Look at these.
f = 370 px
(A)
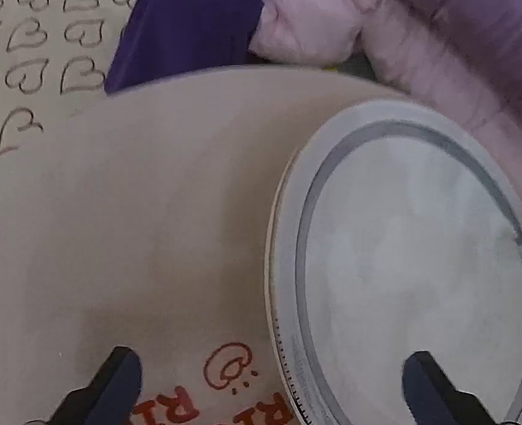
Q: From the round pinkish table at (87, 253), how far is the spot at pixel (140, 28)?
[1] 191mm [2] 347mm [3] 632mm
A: [2]
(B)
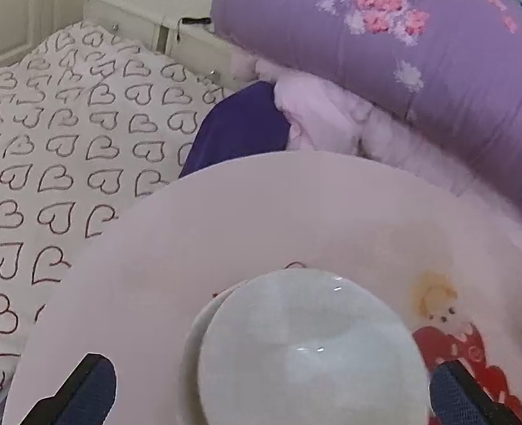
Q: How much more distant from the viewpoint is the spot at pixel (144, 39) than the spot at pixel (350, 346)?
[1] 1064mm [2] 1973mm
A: [1]
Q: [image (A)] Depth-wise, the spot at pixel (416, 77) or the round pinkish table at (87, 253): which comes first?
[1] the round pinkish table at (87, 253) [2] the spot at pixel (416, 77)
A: [1]
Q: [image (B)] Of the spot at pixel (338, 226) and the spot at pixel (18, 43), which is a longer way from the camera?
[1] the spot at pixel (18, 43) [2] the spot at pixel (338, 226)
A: [1]
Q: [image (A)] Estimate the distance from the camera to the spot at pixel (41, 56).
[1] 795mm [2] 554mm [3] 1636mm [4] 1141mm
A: [2]
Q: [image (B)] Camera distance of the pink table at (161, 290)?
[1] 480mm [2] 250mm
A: [2]
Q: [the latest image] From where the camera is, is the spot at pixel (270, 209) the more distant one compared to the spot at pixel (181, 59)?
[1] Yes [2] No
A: [2]
